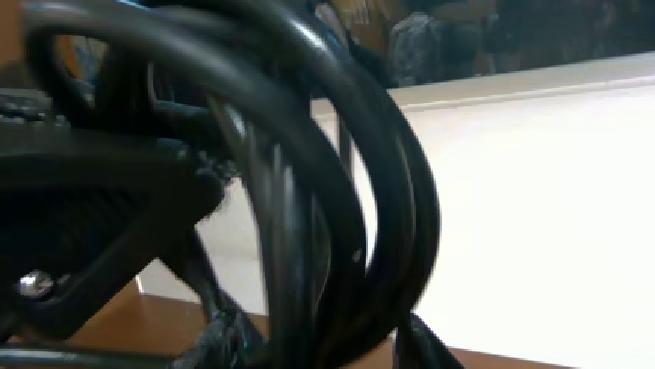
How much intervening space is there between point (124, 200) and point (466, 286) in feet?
2.151

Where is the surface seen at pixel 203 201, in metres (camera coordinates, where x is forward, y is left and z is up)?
(0.105, 0.027, -0.004)

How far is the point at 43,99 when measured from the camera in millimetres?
118

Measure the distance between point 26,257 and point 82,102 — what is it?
0.151 feet

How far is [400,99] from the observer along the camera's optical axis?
0.691 metres

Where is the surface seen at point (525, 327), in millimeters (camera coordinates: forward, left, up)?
(676, -269, -193)

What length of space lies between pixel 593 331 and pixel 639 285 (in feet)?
0.287

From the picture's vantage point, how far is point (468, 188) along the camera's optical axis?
658mm

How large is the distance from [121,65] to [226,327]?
5.4cm

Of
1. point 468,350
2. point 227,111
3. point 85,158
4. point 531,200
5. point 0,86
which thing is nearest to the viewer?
point 227,111

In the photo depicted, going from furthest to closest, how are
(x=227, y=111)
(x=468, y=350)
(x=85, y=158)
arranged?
(x=468, y=350)
(x=85, y=158)
(x=227, y=111)

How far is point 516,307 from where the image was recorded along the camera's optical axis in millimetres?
675

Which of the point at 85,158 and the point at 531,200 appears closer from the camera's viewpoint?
the point at 85,158

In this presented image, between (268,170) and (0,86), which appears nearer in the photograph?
(268,170)

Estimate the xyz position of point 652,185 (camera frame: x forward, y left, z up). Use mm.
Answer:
(542, -359, -1)

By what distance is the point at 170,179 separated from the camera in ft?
0.332

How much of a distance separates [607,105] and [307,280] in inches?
22.28

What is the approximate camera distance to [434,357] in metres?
0.074

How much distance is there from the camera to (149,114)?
0.340 ft

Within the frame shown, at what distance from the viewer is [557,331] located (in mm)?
655

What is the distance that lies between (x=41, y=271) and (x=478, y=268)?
0.636 metres

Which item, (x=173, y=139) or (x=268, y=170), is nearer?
(x=268, y=170)

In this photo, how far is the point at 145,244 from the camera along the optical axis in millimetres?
112
